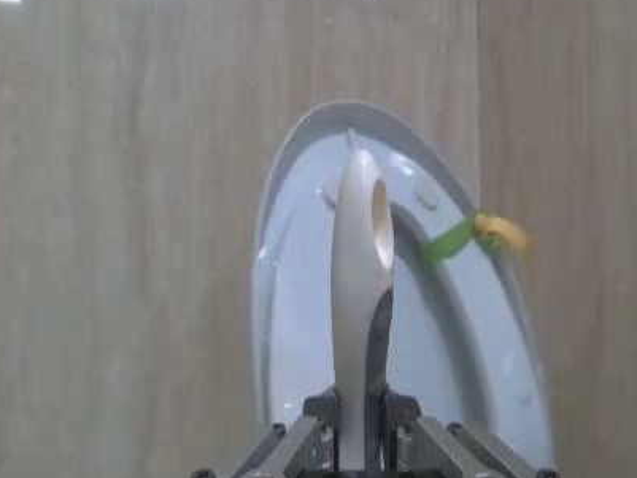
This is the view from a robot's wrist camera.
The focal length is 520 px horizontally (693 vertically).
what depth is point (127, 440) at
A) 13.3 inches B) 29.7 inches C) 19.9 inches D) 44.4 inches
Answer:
B)
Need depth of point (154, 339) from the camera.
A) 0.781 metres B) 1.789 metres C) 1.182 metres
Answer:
A)
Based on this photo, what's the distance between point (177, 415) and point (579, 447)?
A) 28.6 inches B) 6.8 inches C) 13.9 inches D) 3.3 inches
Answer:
A)
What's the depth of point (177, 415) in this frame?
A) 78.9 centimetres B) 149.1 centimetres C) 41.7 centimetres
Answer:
A)
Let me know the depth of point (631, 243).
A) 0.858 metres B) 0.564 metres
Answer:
A)
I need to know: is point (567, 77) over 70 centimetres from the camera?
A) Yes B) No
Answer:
A)
